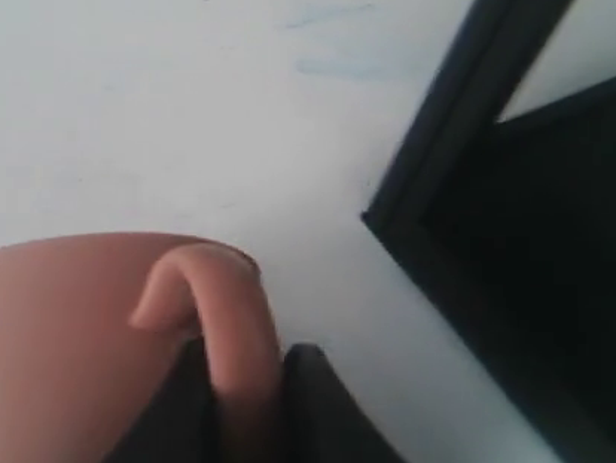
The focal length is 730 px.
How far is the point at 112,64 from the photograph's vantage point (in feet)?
0.953

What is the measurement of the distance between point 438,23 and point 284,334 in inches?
7.58

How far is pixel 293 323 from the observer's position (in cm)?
24.1

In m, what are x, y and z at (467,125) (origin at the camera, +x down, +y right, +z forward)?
(-0.032, 0.048, 0.227)

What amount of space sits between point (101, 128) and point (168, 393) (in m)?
0.192

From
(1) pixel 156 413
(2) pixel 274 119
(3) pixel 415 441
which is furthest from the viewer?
(2) pixel 274 119

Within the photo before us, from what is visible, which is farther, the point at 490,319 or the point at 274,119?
the point at 274,119

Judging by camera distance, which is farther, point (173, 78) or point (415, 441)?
point (173, 78)

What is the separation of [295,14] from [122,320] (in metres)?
0.236

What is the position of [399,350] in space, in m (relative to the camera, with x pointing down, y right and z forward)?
(0.039, 0.030, 0.245)

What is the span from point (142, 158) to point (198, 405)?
185mm

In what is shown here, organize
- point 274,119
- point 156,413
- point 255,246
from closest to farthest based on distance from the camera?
point 156,413, point 255,246, point 274,119

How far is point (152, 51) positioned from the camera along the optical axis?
0.986 feet

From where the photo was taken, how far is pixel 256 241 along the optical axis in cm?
25.7

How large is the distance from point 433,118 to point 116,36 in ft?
0.470

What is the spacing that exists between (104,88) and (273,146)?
0.231 ft

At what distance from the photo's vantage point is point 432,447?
0.228 meters

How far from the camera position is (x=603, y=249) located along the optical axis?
0.267 meters

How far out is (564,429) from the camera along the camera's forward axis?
0.230 metres

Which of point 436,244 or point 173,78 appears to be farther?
point 173,78

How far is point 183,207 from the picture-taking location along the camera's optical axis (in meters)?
0.258

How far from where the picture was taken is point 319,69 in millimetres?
318

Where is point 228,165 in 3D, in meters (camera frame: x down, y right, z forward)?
(-0.025, -0.030, 0.274)
